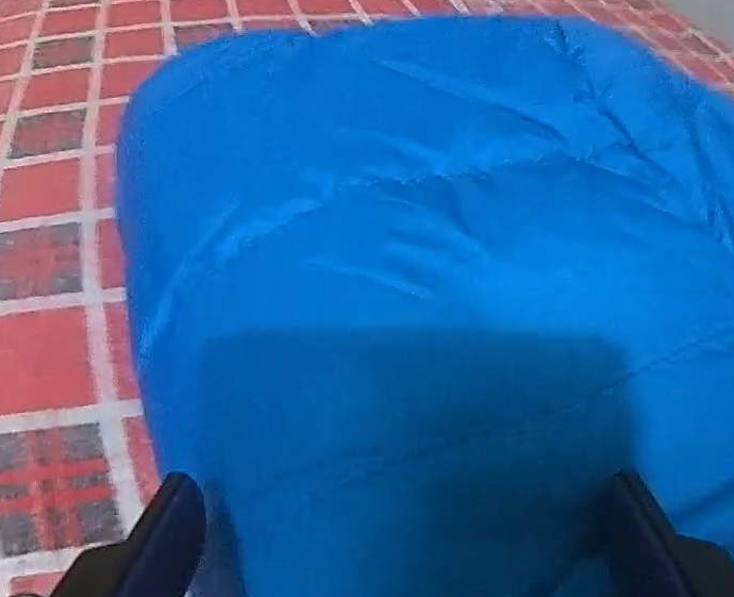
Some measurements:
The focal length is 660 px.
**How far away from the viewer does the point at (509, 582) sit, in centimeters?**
9.7

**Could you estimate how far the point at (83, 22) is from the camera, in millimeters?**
406

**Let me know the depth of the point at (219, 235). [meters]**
0.150

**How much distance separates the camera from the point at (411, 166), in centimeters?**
15.8

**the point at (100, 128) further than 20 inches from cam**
No.

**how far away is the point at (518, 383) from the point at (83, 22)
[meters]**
0.423

